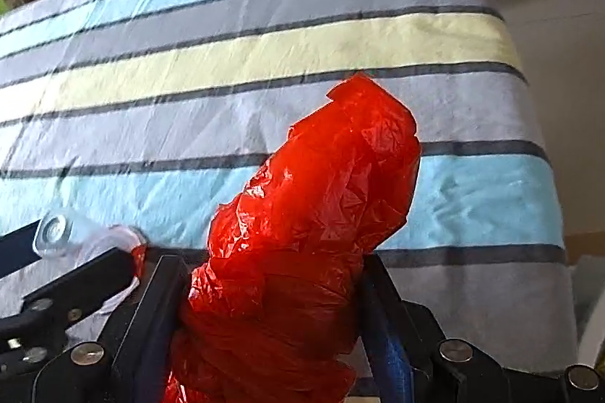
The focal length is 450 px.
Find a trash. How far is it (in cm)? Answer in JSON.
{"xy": [259, 380], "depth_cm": 9.5}
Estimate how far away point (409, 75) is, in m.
0.221
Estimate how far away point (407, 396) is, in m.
0.069
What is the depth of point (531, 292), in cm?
14.1
